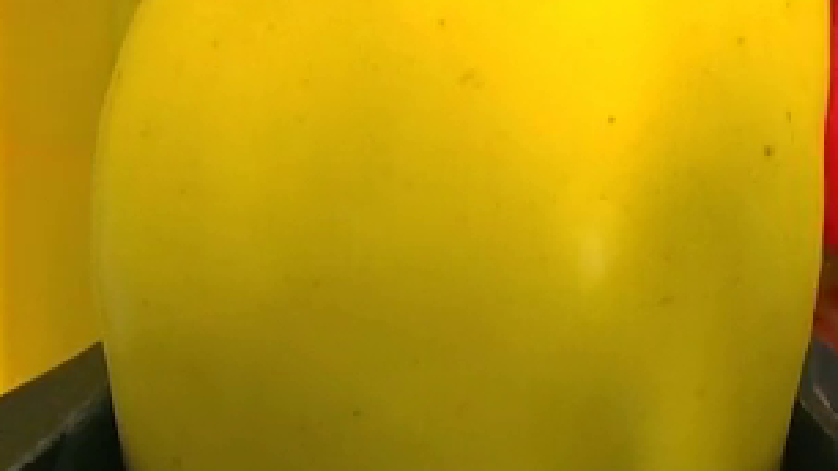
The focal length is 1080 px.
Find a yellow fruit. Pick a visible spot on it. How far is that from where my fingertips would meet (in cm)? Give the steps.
Where the fingertips would meet: at (463, 294), depth ≈ 14.9 cm
Yellow fruit: at (464, 127), depth ≈ 7.0 cm
Ahead = object depth - fingertip depth = 7.0 - 14.9 = -7.9 cm
Right of the fingertips ≈ 0.2 cm
Down from the fingertips ≈ -2.0 cm
Straight-line distance = sqrt(ahead^2 + right^2 + down^2) = sqrt((-7.9)^2 + 0.2^2 + (-2.0)^2) = 8.2 cm
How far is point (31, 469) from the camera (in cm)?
8.0
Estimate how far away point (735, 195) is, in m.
0.078
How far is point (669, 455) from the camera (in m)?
0.077
